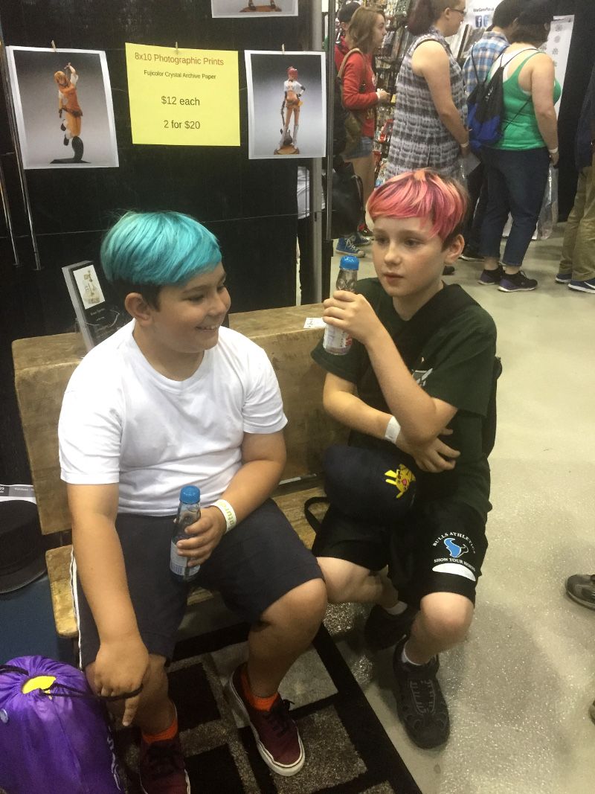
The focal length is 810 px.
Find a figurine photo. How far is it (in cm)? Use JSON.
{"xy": [62, 107], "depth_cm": 170.8}
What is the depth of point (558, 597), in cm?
196.4
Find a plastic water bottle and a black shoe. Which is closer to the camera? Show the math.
Plastic water bottle: at (179, 534), depth ≈ 145.0 cm
Black shoe: at (420, 701), depth ≈ 165.3 cm
Comparison: 145.0 < 165.3
Closer to the camera: plastic water bottle
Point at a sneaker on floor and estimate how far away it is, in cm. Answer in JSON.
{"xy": [271, 730], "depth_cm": 157.4}
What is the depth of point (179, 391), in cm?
149.2
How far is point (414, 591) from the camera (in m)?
1.571
